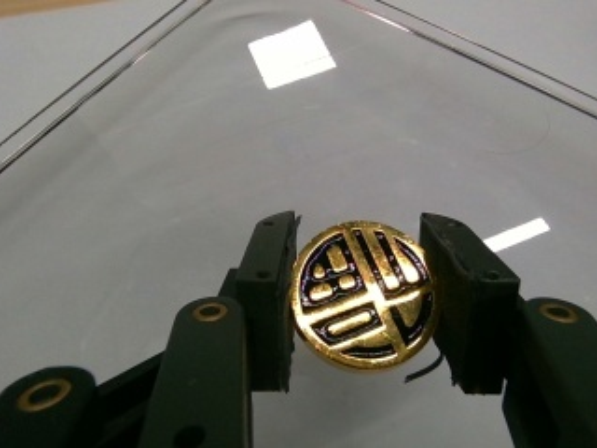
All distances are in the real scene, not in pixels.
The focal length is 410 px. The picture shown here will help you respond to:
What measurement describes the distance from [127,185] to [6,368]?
0.236ft

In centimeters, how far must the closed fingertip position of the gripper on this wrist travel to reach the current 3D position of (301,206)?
5.4

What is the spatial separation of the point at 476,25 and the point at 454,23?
1.3 centimetres

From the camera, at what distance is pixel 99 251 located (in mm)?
150

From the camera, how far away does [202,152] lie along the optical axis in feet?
0.556

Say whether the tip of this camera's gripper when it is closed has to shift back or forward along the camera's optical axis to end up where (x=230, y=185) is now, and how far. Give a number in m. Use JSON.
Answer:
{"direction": "forward", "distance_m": 0.052}

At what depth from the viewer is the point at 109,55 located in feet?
0.624

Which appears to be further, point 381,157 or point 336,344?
point 381,157

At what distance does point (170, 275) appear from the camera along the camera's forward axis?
0.147m

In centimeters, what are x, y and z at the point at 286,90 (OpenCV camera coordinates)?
(-0.5, -6.1, 18.6)

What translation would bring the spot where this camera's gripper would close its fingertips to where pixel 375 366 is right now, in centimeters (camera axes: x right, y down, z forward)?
(-0.2, 2.2, -3.3)

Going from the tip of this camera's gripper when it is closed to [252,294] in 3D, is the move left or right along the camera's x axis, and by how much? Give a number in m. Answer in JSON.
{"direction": "left", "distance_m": 0.025}

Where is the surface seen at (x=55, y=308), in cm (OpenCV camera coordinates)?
(-8.2, 2.9, 14.0)

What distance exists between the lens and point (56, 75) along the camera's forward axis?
0.183 metres

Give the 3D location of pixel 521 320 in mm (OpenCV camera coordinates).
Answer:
(38, 17, 67)

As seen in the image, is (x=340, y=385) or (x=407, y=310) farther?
(x=340, y=385)

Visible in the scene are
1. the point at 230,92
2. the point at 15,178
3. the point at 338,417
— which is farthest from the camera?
the point at 230,92

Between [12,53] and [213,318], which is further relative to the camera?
[12,53]

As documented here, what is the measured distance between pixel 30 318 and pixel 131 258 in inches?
1.42

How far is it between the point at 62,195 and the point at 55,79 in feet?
0.198

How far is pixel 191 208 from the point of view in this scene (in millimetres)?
158

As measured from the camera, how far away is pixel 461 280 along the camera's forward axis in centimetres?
7.5

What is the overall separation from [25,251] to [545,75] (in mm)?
248

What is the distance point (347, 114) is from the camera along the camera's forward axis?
0.597 ft

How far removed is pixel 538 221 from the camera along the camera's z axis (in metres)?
0.163

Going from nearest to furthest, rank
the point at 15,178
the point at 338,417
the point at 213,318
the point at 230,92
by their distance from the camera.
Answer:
1. the point at 213,318
2. the point at 338,417
3. the point at 15,178
4. the point at 230,92

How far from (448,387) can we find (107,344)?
4.52 inches
